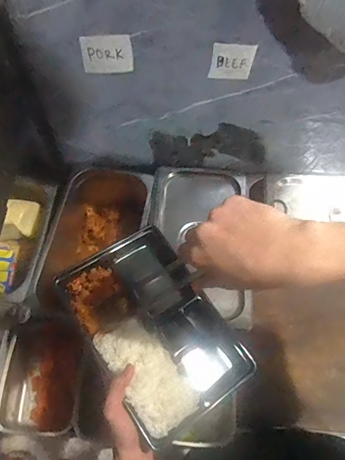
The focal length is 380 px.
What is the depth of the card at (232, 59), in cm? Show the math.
Edges: (207, 77), (257, 45)
Actual size ≈ 8.5 cm
Size in pixels = √((257 − 207)² + (77 − 45)²) = 59 px
Depth = focal length × actual size ÷ size in pixels = 380 × 8.5 ÷ 59 = 54.7 cm
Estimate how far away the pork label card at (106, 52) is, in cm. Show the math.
Edges: (81, 53), (133, 53)
Actual size ≈ 7.5 cm
Size in pixels = 133 − 81 = 52 px
Depth = focal length × actual size ÷ size in pixels = 380 × 7.5 ÷ 52 = 54.8 cm
